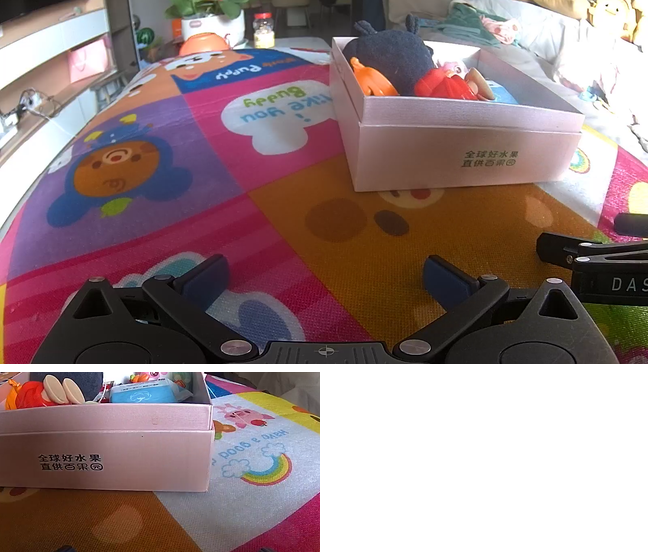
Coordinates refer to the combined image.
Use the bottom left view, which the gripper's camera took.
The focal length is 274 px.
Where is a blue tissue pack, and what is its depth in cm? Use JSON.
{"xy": [148, 395], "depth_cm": 22.9}
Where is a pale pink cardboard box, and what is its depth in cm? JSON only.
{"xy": [89, 464], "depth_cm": 18.4}
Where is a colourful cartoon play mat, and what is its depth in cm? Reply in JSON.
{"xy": [290, 494], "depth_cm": 19.3}
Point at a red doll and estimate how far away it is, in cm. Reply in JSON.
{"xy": [34, 395], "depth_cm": 17.1}
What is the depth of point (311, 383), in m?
0.78
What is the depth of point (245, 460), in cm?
22.9
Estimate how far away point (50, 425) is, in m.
0.17
